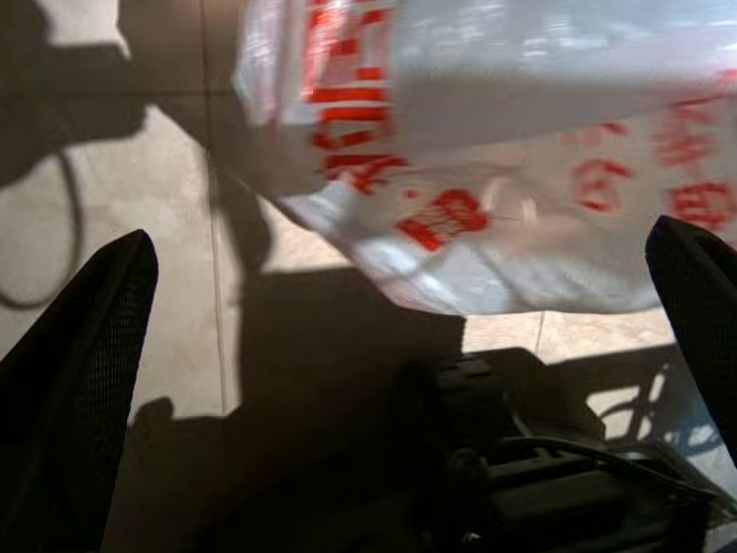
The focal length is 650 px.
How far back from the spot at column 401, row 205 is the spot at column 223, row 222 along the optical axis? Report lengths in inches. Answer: 9.0 inches.
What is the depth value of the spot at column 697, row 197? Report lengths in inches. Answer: 8.9 inches.
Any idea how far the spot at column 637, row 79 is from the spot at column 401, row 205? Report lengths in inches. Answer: 4.0 inches.
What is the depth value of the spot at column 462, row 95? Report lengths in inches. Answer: 8.0 inches.
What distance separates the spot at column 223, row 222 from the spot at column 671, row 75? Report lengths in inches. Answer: 14.2 inches.
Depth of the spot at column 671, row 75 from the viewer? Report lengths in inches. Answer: 7.8 inches.
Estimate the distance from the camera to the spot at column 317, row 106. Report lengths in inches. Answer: 8.3 inches.
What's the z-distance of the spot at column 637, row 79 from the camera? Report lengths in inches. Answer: 7.9 inches.
